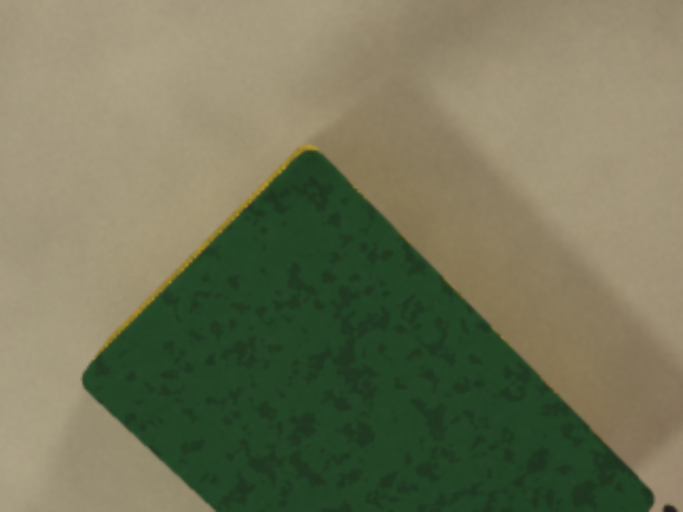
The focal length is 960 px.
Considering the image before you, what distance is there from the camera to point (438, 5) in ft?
0.705

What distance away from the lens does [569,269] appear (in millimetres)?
226

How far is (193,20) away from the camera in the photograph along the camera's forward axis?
212mm

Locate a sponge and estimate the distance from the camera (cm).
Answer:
[364, 426], 19.7 cm

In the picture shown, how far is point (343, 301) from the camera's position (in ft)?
0.633

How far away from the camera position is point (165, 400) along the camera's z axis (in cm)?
19.4
